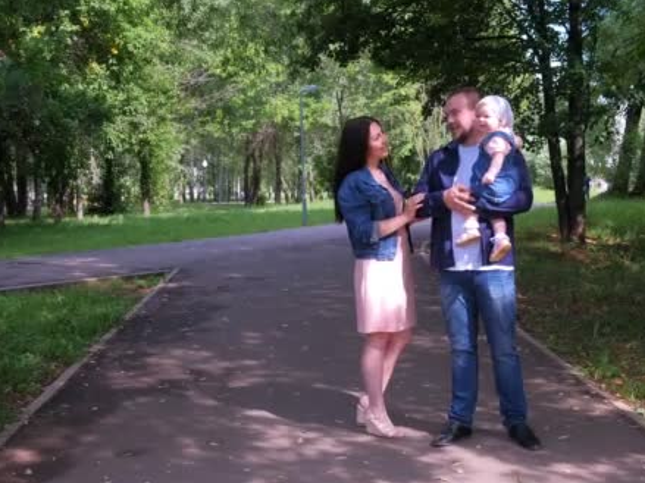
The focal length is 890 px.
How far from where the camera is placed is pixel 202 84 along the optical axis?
41267 millimetres

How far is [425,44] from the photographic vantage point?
15.6 meters

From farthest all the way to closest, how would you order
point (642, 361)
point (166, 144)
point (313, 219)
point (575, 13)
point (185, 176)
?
point (185, 176)
point (166, 144)
point (313, 219)
point (575, 13)
point (642, 361)

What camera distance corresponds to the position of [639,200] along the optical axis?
88.4 ft

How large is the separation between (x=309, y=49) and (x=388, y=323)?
505 inches

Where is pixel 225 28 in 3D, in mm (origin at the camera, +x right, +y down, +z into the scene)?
(-3318, -7297, 30530)

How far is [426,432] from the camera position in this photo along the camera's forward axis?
527 cm

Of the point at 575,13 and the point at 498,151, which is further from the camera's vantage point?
the point at 575,13

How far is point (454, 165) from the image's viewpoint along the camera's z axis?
494cm

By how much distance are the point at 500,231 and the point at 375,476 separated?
1446 millimetres

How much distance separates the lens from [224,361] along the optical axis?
7.51 meters

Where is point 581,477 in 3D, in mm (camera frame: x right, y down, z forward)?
(1304, 1193, 4445)

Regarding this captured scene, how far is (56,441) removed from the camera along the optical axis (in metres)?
5.35

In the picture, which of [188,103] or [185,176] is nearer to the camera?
[188,103]

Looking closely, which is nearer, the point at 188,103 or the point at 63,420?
the point at 63,420

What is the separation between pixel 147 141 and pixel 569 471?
1204 inches

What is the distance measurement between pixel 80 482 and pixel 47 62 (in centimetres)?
1686

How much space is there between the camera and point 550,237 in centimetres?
1872

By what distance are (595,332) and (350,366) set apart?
254cm

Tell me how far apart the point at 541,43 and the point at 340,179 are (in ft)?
35.2

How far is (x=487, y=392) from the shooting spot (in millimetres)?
6220

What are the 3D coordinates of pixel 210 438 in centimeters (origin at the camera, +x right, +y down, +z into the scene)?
(-66, 117, 529)

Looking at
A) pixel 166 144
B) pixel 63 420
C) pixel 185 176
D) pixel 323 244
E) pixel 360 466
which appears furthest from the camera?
pixel 185 176
